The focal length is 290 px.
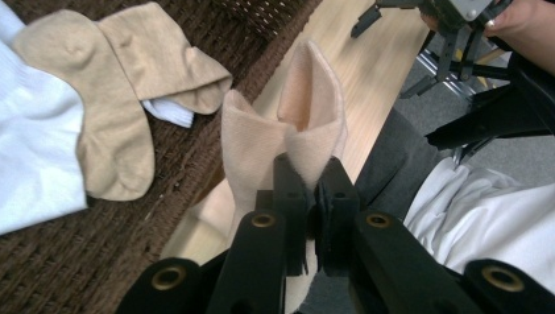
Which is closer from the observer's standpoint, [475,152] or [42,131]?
[42,131]

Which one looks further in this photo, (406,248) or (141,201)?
(141,201)

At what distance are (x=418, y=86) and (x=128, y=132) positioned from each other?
0.31 meters

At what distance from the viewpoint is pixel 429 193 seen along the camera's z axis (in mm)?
460

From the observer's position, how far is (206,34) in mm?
301

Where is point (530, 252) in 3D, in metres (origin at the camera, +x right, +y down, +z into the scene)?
(0.309, 0.117, 0.347)

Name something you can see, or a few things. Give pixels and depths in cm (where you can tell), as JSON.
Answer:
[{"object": "peach sock", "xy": [288, 131]}, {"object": "white sock", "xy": [33, 145], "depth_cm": 23.0}]

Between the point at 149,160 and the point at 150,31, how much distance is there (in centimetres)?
11.6

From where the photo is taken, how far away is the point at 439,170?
18.79 inches

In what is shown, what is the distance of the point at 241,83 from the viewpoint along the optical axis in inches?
10.77

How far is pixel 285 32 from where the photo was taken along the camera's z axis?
22.6cm

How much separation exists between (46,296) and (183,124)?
0.18m

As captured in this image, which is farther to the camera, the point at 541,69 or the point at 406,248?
the point at 541,69

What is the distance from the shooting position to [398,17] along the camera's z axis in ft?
1.34

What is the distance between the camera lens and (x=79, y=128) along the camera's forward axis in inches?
9.45

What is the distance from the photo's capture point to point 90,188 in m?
0.24

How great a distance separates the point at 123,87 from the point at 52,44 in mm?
57

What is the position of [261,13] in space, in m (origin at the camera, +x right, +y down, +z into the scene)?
(-0.016, -0.142, 0.282)
